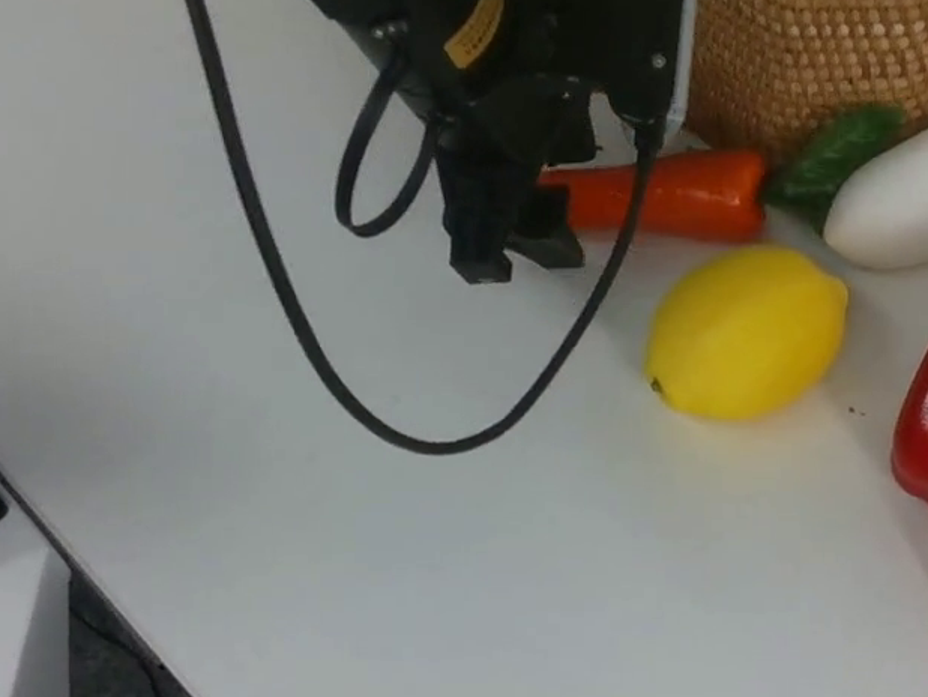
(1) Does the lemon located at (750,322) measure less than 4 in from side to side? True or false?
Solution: True
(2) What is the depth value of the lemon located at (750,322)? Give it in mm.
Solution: 545 mm from the camera.
